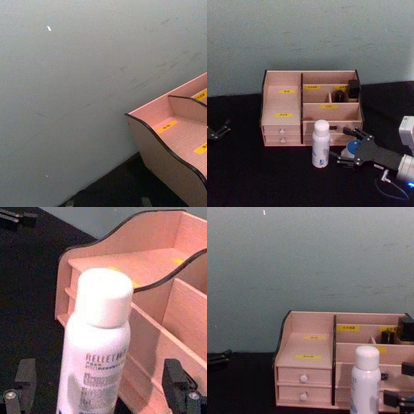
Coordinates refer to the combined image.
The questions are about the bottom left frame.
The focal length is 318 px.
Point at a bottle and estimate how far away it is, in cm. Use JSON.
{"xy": [91, 365], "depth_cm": 20.2}
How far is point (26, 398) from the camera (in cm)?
14.0
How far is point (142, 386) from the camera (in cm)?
28.9
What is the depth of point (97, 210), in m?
0.692
